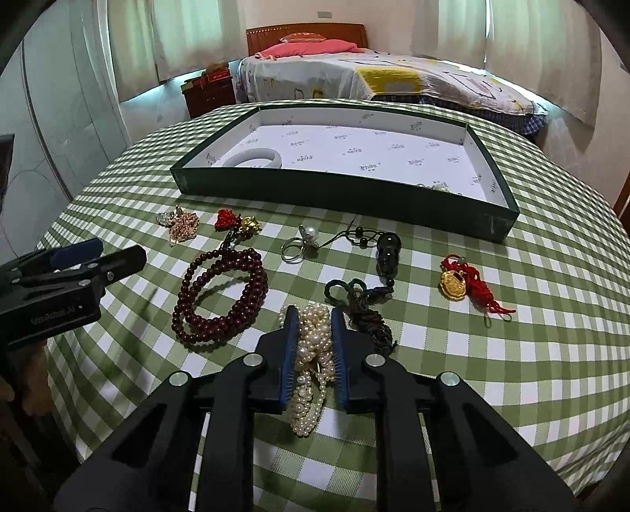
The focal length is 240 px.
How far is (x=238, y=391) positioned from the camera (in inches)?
2.41

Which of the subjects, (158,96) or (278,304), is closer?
(278,304)

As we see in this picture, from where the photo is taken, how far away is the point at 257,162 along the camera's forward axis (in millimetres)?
269

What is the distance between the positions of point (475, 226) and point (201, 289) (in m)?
0.211

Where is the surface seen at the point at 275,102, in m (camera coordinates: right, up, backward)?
(-0.091, 0.353, -0.481)

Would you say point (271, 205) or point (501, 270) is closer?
point (501, 270)

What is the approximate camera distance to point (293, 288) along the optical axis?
153 millimetres

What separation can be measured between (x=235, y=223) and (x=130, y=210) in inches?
7.15

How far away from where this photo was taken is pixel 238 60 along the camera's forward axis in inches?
67.85

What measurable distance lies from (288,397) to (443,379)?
1.99 inches

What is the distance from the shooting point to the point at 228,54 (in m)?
1.638

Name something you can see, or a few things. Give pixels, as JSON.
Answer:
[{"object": "pearl necklace", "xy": [311, 347]}]

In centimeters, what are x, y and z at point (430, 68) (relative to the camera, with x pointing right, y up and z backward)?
(51.8, 83.4, -75.7)

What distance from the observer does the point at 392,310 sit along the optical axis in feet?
0.449

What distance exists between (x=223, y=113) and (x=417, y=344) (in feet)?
1.955

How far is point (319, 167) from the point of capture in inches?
9.73

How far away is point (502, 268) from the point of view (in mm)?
147

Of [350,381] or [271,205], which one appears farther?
[271,205]
